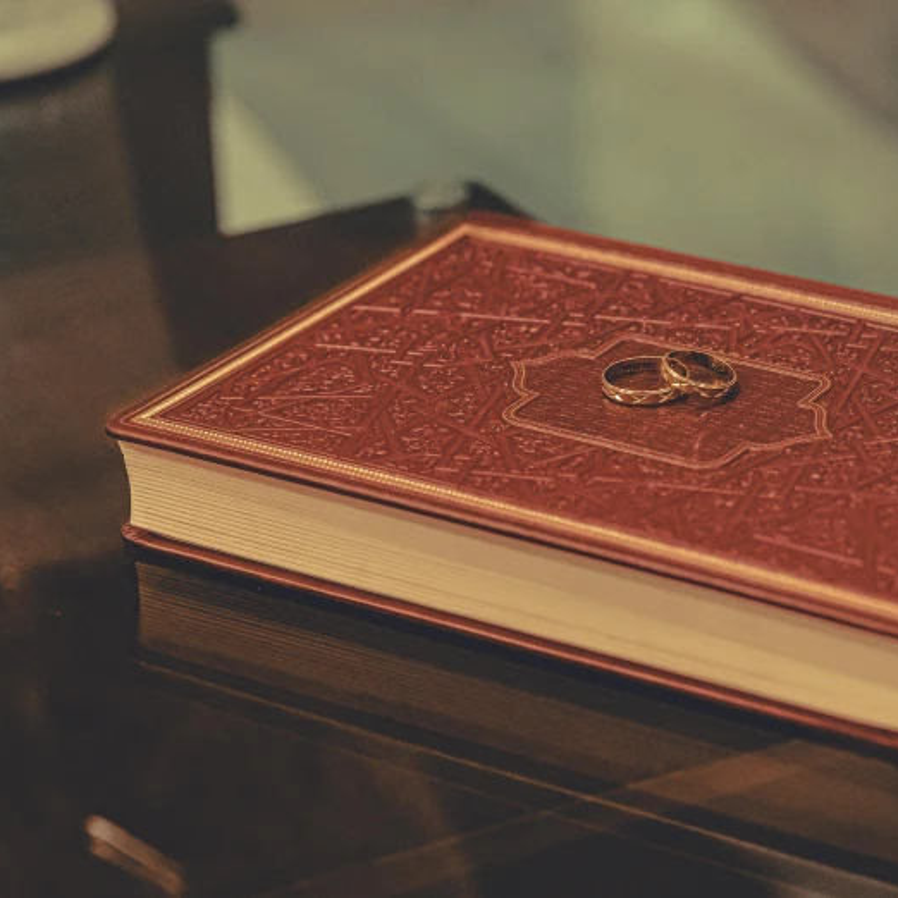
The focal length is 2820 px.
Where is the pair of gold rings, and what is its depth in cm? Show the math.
Pixel: (670, 379)
Edge pixels: (599, 382), (737, 375)
Apparent span = √((737 - 599)² + (382 - 375)²) = 138 px
Physical span ≈ 3.4 cm
Distance = focal length × physical span / apparent span = 2820 × 3.4 / 138 = 69.5 cm
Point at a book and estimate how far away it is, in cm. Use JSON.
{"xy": [694, 515], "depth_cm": 64.9}
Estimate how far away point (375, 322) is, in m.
0.752
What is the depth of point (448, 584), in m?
0.676
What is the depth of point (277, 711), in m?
0.670
